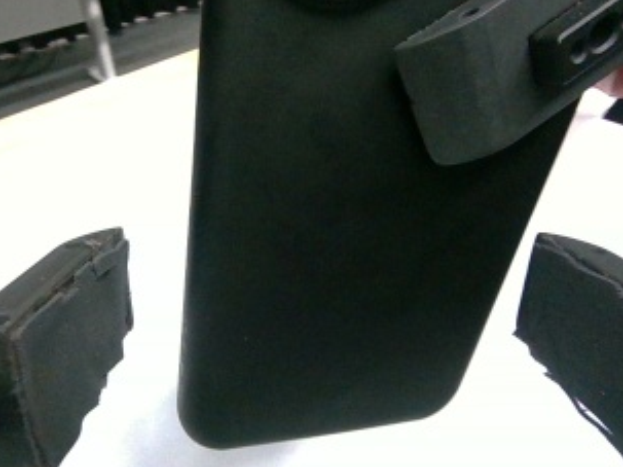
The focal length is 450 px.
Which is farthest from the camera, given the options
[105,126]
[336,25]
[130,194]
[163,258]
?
[105,126]

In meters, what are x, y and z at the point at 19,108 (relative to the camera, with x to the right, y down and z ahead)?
(-1.086, -0.467, 1.589)

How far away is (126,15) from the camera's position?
215.0cm

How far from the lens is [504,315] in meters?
0.27

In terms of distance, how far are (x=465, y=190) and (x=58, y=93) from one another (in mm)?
1965

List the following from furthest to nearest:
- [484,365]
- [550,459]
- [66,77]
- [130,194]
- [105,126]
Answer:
[66,77] > [105,126] > [130,194] > [484,365] > [550,459]

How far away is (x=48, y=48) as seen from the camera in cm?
194.7

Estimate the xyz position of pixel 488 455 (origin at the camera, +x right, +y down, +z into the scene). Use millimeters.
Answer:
(83, 105, 214)

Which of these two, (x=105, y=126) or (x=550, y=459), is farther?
(x=105, y=126)

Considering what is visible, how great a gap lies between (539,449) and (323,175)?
207 mm

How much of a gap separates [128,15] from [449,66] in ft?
8.27

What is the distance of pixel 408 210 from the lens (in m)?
0.09

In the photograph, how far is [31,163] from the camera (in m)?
0.35

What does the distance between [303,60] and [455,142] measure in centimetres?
2.9

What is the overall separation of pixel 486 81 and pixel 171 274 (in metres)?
0.24

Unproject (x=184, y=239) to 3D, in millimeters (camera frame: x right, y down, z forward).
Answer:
(-87, 4, 299)

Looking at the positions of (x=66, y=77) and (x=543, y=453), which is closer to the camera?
(x=543, y=453)

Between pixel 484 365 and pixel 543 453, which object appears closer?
pixel 543 453

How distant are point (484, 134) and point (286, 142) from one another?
34 mm

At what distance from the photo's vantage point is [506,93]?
0.251 ft

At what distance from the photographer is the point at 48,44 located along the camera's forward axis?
193.2 cm

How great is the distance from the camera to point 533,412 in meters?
0.23

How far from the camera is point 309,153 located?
8.1 cm
